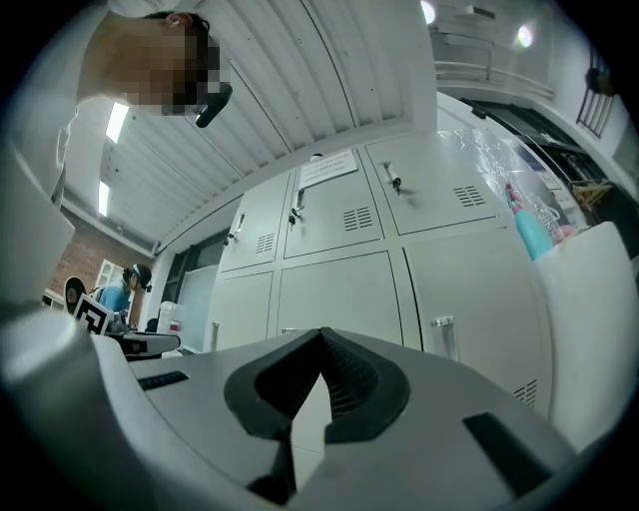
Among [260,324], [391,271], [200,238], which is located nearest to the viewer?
[391,271]

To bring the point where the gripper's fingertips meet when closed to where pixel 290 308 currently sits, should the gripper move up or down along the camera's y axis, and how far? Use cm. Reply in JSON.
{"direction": "down", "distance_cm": 6.8}

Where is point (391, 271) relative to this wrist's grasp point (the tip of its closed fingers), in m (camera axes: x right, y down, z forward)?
(0.145, -0.021, 0.166)

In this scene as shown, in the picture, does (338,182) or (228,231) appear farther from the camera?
(228,231)

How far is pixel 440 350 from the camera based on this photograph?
181 millimetres

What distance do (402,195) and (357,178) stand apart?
5.82 inches

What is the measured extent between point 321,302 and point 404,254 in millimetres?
194

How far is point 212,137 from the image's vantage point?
113.0 cm

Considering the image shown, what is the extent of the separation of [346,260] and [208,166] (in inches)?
82.33

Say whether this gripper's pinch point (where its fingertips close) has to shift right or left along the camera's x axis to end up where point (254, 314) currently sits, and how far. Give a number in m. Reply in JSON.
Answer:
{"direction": "left", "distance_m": 0.162}

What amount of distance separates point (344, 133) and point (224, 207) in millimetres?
1656

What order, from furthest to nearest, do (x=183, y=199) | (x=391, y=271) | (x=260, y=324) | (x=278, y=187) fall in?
(x=183, y=199)
(x=278, y=187)
(x=260, y=324)
(x=391, y=271)

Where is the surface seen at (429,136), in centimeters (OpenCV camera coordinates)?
(38.6, -41.8, 37.6)

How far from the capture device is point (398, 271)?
26.5 centimetres

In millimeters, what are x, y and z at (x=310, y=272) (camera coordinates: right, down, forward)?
(-22, 41, 343)

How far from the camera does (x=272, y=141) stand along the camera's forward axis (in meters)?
1.284

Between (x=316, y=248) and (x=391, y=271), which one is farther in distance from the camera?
(x=316, y=248)

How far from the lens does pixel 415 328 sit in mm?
213

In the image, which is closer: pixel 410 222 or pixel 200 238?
pixel 410 222

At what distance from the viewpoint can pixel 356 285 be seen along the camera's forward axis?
0.944 feet

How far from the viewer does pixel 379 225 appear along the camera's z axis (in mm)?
322

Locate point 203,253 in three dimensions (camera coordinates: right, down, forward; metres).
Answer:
(-2.098, -0.038, 2.325)

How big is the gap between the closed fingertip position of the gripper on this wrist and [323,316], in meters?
0.195

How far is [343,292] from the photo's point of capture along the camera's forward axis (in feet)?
0.959

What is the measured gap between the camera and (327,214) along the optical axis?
1.307ft

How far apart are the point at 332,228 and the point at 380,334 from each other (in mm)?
258

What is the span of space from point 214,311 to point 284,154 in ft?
5.317
